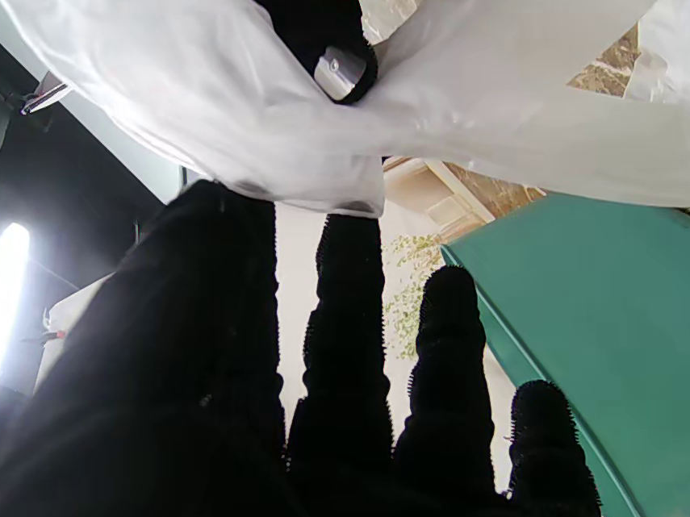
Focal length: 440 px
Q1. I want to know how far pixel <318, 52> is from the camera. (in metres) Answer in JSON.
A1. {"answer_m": 0.125}

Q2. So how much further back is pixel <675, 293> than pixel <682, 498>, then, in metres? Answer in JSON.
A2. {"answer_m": 0.043}

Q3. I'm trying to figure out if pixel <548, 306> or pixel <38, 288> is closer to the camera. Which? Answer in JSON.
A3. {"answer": "pixel <548, 306>"}

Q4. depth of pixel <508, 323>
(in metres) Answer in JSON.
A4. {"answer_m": 0.287}

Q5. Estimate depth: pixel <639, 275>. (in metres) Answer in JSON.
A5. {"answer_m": 0.283}

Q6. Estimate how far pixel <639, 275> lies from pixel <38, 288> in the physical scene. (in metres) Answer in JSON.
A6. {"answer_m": 3.276}

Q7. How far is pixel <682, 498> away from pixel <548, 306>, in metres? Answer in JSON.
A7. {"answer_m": 0.114}

